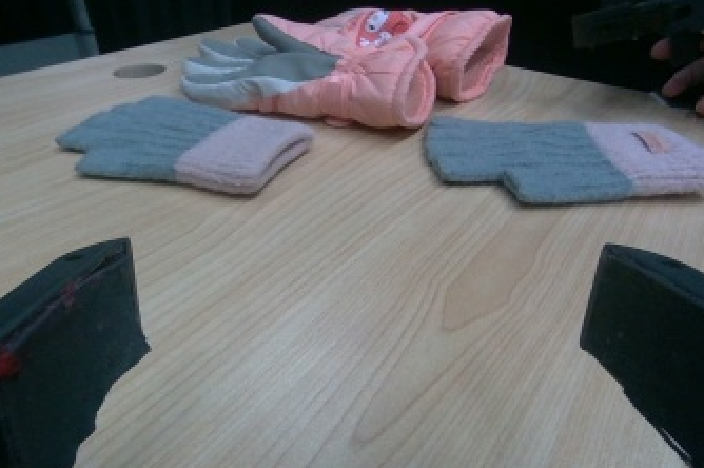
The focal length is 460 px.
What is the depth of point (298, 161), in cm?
28.6
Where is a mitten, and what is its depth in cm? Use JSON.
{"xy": [565, 163], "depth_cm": 26.4}
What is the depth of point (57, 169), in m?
0.276
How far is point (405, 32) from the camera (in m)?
0.366
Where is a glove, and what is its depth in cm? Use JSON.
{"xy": [369, 87], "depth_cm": 29.5}
